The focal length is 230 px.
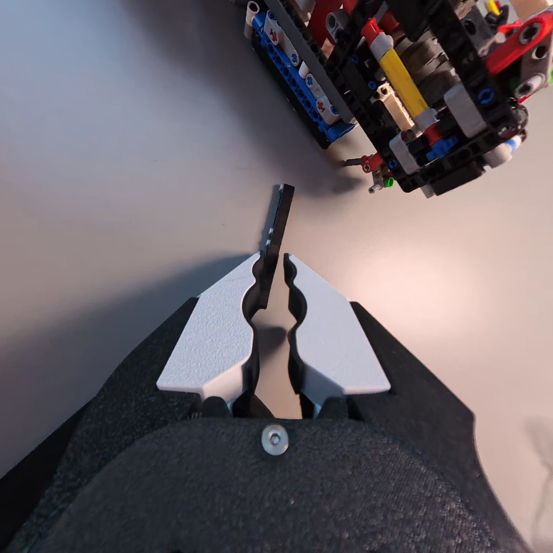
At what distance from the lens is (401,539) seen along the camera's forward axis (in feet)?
0.124

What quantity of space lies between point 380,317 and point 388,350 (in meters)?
0.111

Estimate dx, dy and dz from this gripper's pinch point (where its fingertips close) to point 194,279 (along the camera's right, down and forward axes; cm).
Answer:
(-5.3, 1.7, -0.4)

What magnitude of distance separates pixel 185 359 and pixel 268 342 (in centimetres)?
9.0

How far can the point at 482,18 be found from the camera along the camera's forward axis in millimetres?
89

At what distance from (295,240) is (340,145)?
84 millimetres

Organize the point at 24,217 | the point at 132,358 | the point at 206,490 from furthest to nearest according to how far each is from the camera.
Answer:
1. the point at 24,217
2. the point at 132,358
3. the point at 206,490

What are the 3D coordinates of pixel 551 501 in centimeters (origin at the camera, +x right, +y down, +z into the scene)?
(23.4, 19.1, 19.7)

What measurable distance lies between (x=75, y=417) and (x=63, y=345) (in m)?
0.039

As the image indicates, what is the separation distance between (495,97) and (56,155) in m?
0.221

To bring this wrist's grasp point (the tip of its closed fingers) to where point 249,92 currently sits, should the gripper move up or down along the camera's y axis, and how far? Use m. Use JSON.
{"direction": "up", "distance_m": 0.116}

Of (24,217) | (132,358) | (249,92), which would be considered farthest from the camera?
(249,92)

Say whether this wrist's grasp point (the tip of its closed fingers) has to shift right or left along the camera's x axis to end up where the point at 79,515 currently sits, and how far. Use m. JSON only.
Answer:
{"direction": "left", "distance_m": 0.034}

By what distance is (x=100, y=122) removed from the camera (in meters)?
0.143

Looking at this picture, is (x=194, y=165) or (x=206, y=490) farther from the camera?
(x=194, y=165)

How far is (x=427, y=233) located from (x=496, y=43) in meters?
0.120

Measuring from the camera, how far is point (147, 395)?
61 mm

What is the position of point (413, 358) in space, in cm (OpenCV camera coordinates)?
(4.2, 2.5, 7.1)

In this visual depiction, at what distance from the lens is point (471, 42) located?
8.9cm

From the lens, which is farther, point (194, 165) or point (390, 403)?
point (194, 165)

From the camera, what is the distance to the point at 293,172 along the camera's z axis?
0.552 ft

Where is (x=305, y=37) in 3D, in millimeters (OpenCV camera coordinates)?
(17, -141, 137)

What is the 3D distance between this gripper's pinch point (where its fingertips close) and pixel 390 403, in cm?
10.8

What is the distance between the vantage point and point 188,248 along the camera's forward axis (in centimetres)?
14.9

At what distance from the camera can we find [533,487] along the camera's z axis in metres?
0.194

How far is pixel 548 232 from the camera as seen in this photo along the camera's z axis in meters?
0.218

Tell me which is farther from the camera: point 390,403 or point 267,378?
point 267,378
